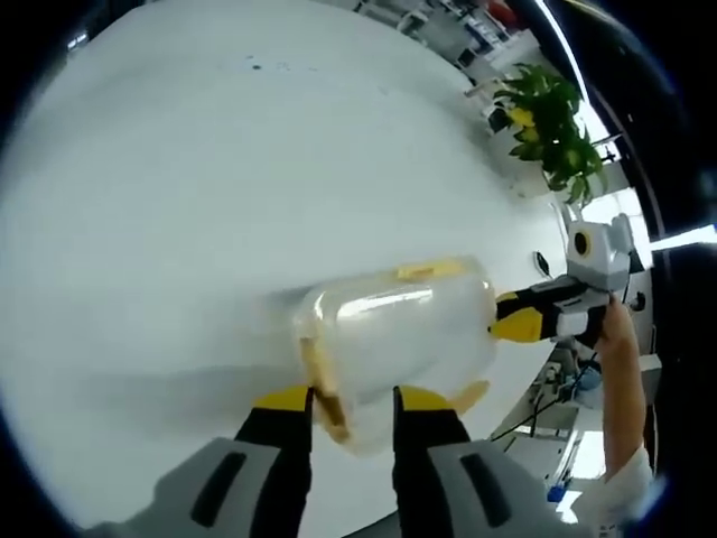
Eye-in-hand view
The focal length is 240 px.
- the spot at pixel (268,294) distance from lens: 17 centimeters
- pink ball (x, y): not visible
